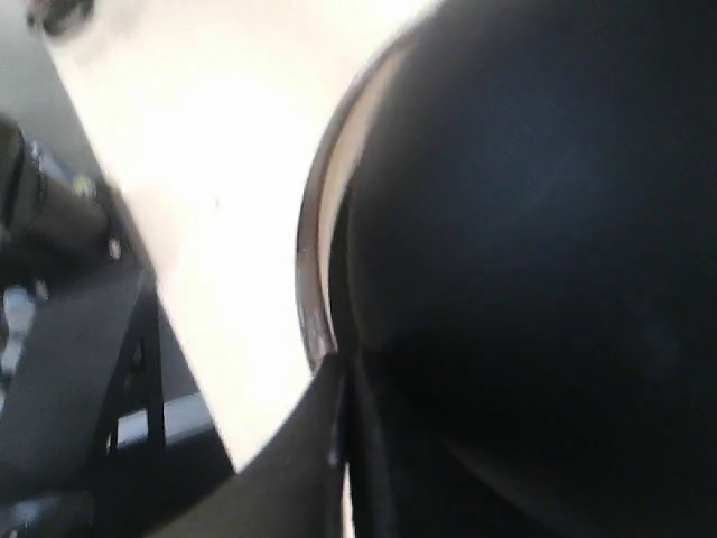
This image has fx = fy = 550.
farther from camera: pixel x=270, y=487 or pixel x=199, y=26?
Pixel x=199, y=26.
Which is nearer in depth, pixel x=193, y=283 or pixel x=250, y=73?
Pixel x=193, y=283.
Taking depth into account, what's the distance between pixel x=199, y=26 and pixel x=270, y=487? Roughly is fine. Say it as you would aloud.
Fifty-four centimetres.
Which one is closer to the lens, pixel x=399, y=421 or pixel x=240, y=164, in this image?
Pixel x=399, y=421.
